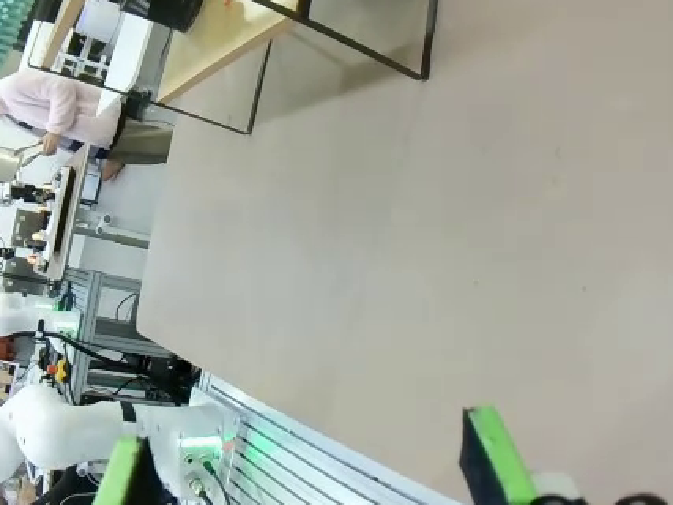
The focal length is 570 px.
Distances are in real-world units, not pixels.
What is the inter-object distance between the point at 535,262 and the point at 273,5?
0.986 ft

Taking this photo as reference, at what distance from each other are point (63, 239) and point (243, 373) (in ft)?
5.935

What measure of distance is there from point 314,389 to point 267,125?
41.9 cm

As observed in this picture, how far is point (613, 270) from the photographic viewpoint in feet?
1.182

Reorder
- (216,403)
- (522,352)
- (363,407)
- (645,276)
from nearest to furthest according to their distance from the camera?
(645,276) < (522,352) < (363,407) < (216,403)

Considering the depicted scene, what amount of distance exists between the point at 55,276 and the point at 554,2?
2.300 m

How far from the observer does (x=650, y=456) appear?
0.308m

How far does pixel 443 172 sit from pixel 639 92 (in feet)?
0.661

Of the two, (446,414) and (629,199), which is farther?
(446,414)

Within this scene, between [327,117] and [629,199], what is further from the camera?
[327,117]

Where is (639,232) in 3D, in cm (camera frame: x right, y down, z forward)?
(20.6, -1.4, 34.9)

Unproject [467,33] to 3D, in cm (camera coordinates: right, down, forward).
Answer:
(13.1, -21.4, 52.2)

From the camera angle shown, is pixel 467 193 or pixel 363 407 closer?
pixel 467 193

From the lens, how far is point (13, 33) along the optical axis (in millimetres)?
635

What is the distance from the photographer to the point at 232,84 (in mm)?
993

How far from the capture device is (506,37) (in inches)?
18.82

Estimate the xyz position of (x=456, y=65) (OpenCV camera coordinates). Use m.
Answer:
(0.119, -0.182, 0.527)

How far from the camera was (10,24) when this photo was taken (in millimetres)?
626

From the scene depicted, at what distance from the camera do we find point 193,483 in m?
0.986

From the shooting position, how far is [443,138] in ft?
1.727

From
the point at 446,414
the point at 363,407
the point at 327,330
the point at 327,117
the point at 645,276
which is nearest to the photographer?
the point at 645,276

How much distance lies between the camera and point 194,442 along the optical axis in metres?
0.992

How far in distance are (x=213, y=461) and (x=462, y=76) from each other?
0.814 meters
